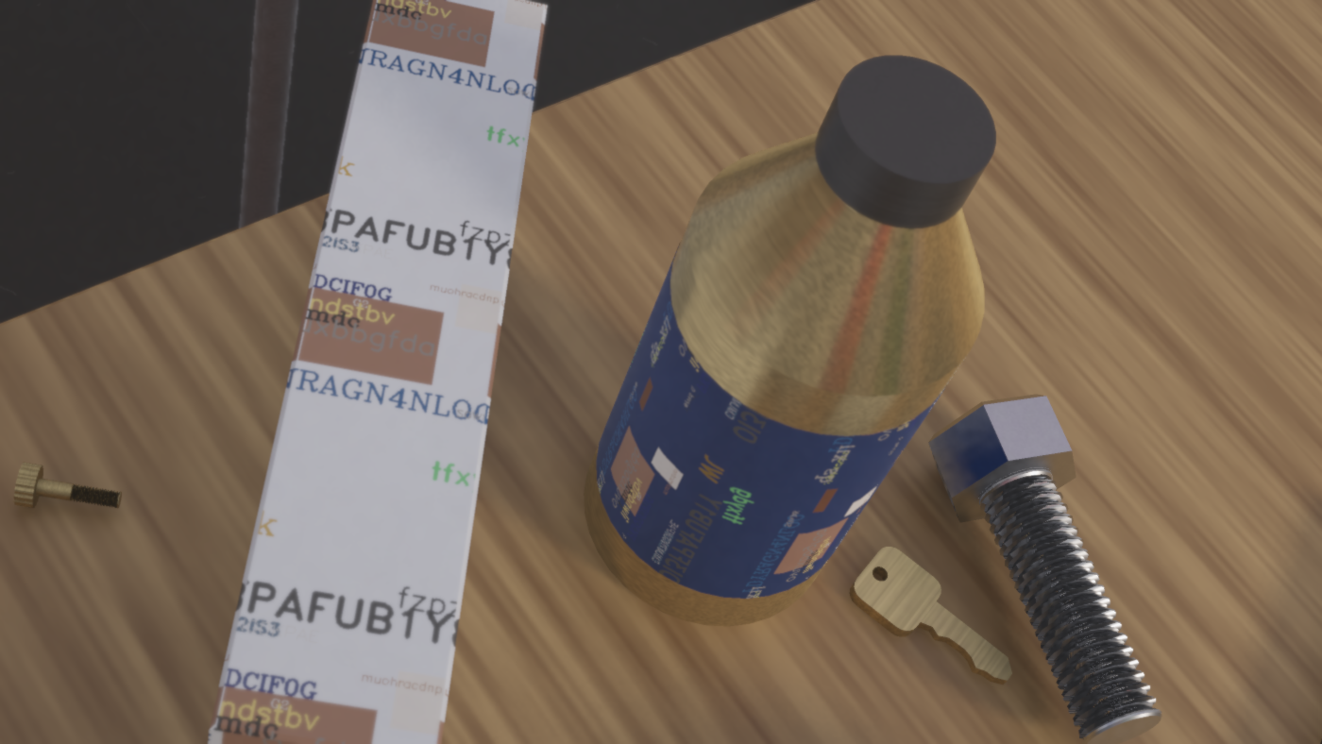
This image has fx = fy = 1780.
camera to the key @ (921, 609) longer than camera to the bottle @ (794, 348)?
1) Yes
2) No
1) Yes

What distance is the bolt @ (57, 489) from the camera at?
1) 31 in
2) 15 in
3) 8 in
2) 15 in

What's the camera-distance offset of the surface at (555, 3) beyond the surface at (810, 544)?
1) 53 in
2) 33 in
1) 53 in

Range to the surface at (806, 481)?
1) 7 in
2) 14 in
2) 14 in

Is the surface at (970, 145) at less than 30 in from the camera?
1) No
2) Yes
2) Yes

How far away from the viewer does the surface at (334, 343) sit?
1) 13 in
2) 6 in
1) 13 in

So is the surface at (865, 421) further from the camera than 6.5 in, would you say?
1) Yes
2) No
1) Yes

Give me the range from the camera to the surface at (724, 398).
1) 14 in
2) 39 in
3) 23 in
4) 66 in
1) 14 in

